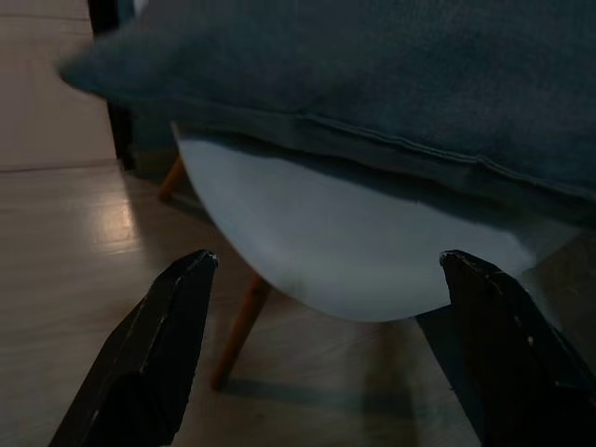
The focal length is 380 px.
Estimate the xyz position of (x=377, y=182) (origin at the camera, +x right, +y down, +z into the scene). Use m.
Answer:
(0.059, -0.030, 0.290)

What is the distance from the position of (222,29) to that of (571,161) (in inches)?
8.67

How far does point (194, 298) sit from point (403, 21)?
19.9cm

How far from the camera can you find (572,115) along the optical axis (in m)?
0.209

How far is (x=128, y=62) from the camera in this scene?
0.833 ft

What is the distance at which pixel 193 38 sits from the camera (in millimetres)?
235

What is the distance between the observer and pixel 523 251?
0.278 meters

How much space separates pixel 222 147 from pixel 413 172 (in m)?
0.141

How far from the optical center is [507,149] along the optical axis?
0.731 ft

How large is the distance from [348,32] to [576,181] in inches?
6.26

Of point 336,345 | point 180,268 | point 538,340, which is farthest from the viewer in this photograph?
point 336,345

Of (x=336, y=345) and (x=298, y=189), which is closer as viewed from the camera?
(x=298, y=189)

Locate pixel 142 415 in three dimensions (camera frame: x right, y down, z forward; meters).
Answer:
(-0.029, 0.035, 0.069)

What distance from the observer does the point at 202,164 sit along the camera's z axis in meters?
0.280

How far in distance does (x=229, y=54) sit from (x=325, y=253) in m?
0.146

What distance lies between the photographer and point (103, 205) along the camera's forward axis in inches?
26.35

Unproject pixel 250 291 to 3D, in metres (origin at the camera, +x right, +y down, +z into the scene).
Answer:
(-0.063, 0.087, 0.473)

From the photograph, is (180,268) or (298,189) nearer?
(180,268)

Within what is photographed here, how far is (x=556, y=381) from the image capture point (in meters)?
0.063

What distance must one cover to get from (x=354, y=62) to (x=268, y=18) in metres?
0.058

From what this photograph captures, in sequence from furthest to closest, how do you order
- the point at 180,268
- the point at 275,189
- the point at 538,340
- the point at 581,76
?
1. the point at 275,189
2. the point at 581,76
3. the point at 180,268
4. the point at 538,340

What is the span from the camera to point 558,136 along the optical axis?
213mm

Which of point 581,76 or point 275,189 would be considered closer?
point 581,76
